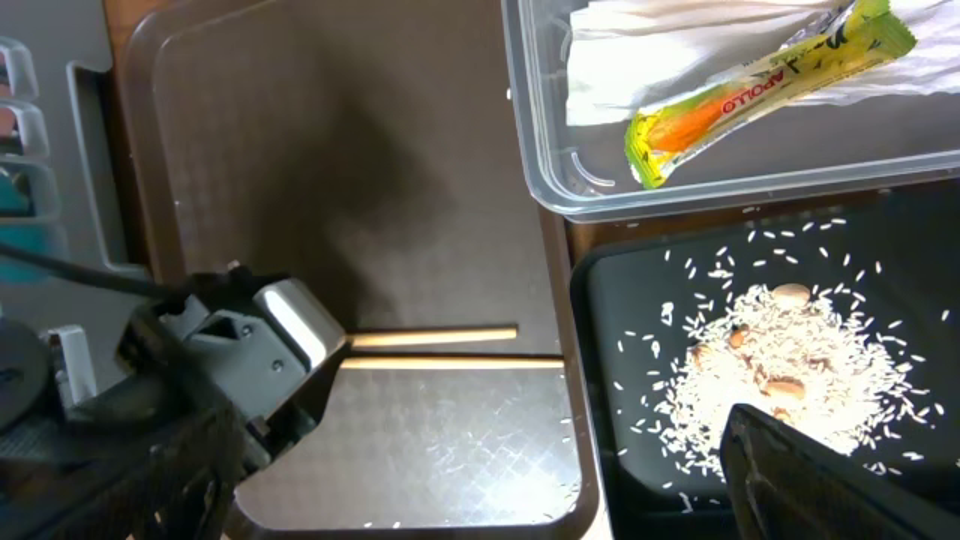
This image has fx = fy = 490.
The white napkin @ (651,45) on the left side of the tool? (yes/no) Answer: no
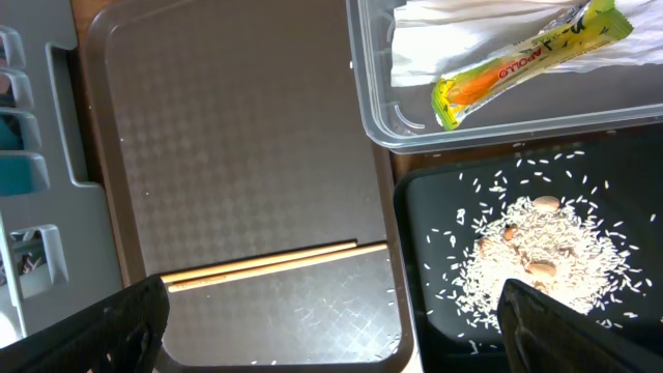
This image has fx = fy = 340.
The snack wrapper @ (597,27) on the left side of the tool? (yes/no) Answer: no
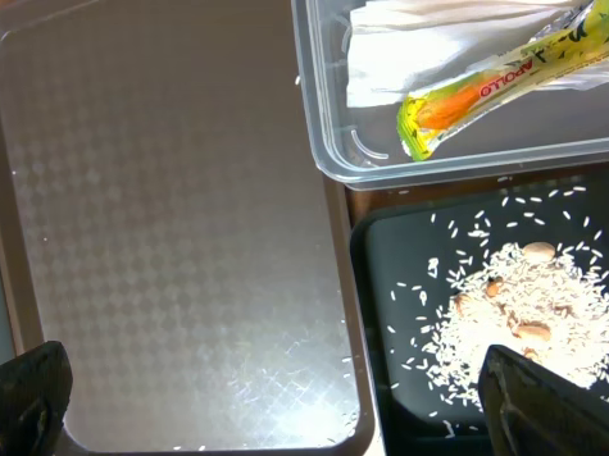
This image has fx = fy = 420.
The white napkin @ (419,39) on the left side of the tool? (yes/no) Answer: no
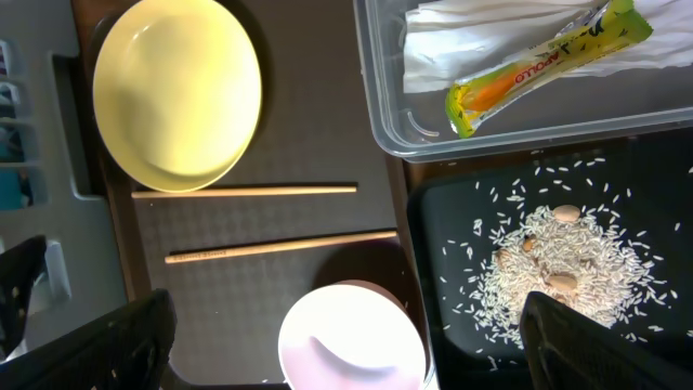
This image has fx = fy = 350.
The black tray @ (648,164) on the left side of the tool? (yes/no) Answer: no
